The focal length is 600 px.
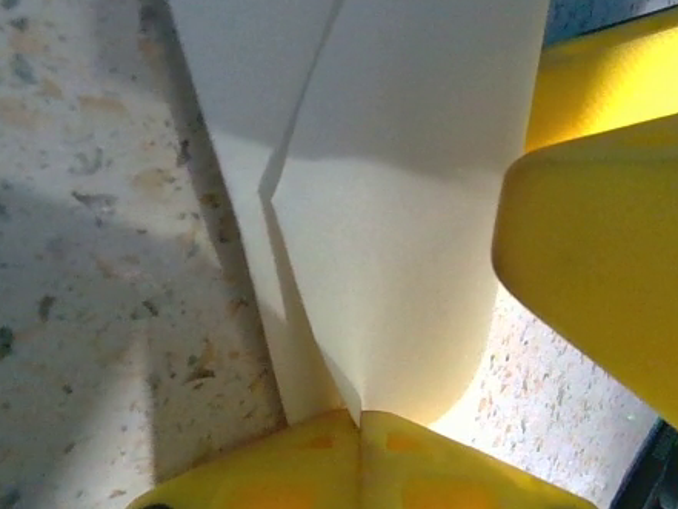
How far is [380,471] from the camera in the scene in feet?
0.24

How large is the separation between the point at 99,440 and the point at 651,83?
0.325 ft

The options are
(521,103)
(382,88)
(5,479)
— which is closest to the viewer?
(5,479)

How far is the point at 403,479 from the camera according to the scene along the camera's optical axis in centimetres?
7.2

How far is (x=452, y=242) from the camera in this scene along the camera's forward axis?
0.334 ft

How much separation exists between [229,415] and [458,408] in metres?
0.07

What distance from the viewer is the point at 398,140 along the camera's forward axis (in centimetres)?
8.5

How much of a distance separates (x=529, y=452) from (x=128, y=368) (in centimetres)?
14.0

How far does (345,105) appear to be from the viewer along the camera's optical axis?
76mm

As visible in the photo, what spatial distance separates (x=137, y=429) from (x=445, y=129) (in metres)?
0.06

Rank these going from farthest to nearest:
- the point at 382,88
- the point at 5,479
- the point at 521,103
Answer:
1. the point at 521,103
2. the point at 382,88
3. the point at 5,479

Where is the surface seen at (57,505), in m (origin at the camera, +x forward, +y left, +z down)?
(0.063, 0.029, 0.026)

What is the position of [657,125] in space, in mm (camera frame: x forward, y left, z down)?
(59, -32, -13)

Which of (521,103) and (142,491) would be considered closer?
(142,491)

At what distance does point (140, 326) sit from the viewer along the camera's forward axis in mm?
65

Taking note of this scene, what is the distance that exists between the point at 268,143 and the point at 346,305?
0.03 m

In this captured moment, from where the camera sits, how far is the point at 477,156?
99mm

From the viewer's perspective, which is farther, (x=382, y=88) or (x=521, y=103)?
(x=521, y=103)

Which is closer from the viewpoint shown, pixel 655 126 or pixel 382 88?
pixel 655 126

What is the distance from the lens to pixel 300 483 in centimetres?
7.2

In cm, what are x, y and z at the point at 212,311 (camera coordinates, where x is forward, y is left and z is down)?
(7.2, 1.5, 0.7)

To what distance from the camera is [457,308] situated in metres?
0.11
